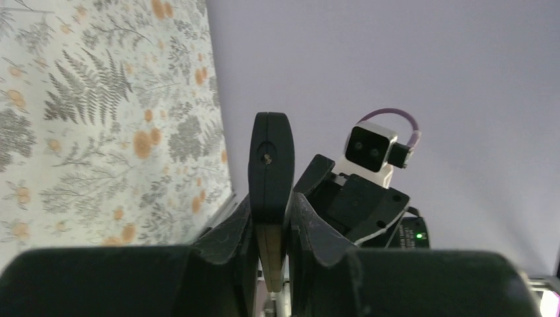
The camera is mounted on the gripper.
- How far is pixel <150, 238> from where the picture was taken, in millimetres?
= 477
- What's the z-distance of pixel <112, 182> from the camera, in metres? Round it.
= 0.40
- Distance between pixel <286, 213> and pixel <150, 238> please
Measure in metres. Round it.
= 0.46
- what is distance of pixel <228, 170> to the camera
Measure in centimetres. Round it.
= 86
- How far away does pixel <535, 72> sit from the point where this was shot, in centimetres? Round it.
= 68
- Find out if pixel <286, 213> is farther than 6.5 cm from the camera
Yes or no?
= Yes
